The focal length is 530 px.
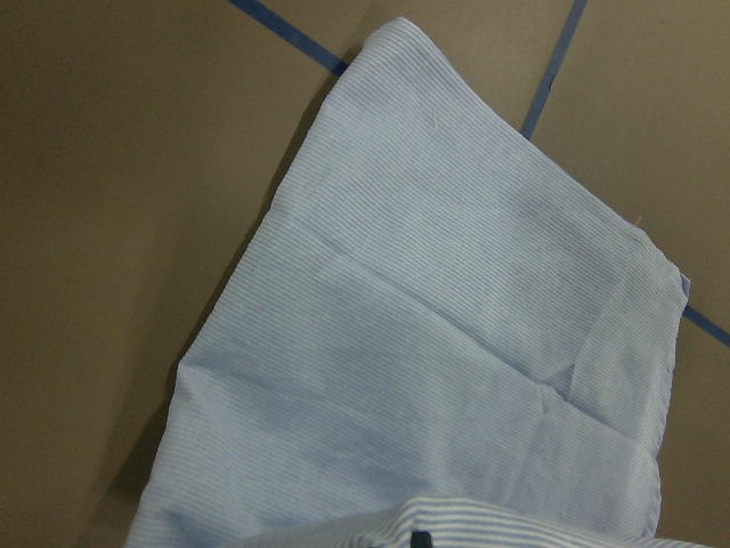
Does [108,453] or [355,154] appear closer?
[108,453]

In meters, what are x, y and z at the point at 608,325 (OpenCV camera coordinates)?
(0.180, 0.036, 0.393)

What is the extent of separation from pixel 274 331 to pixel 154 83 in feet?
0.484

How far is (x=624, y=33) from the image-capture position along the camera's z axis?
1.309 feet

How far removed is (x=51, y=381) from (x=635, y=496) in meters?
0.414

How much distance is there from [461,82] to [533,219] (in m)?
0.105

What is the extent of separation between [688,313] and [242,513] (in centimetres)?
37.4

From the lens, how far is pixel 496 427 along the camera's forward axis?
0.364 metres

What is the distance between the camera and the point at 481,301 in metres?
0.355

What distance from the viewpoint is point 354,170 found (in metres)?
0.321

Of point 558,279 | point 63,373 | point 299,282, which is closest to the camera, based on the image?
point 63,373

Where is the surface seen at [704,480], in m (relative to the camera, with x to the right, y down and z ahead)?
(0.287, 0.172, 0.447)

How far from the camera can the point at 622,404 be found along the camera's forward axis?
15.74 inches

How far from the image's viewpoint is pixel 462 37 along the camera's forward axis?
0.346m

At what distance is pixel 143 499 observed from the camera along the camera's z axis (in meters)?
0.269

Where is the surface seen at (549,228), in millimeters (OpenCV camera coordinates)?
(130, -34, 375)

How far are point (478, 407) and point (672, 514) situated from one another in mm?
220

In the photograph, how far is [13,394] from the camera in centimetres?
25.9

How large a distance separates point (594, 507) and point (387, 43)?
0.360 m

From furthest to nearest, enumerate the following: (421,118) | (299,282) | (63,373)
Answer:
(421,118), (299,282), (63,373)

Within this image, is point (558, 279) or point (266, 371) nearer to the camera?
point (266, 371)

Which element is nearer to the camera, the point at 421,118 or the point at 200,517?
the point at 200,517

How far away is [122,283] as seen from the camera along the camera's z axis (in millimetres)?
276
